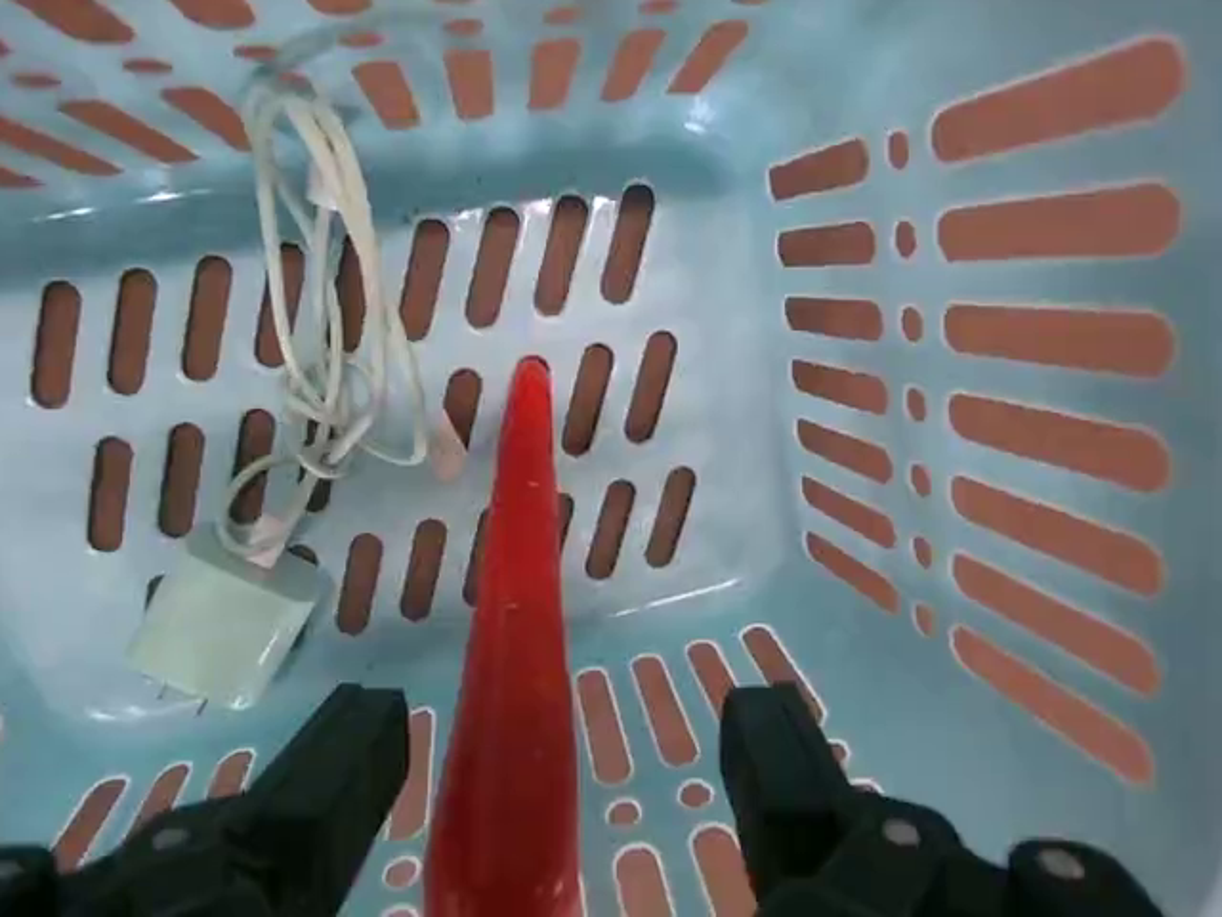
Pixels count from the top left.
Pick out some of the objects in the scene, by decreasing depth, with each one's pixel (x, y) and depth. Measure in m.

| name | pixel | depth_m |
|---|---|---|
| white charger with cable | [220, 623] | 0.218 |
| light blue plastic basket | [905, 312] | 0.170 |

